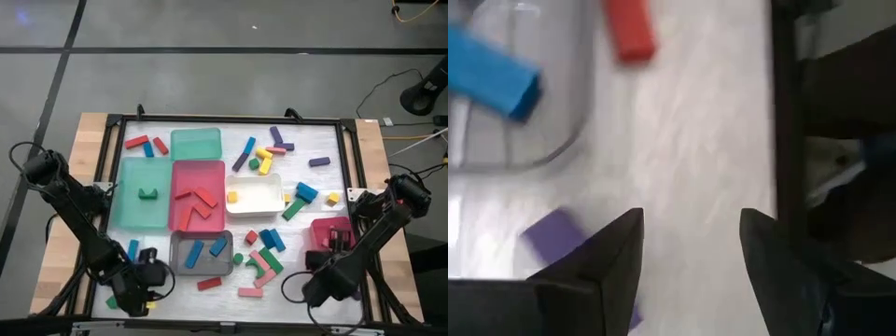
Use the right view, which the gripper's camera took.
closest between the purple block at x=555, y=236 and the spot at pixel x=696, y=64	The purple block at x=555, y=236
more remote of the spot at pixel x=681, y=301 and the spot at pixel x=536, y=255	The spot at pixel x=681, y=301
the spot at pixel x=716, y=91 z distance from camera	0.212 meters
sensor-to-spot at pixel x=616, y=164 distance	0.186 meters
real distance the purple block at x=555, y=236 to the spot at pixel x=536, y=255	0.015 meters
